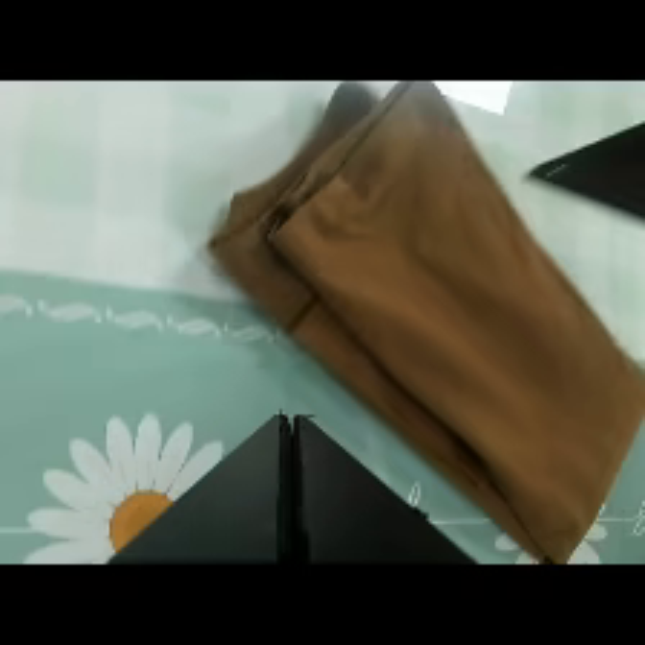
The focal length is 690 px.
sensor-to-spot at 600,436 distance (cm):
51
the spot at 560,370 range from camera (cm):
48
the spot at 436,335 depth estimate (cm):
43
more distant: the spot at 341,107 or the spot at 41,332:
spot at 341,107
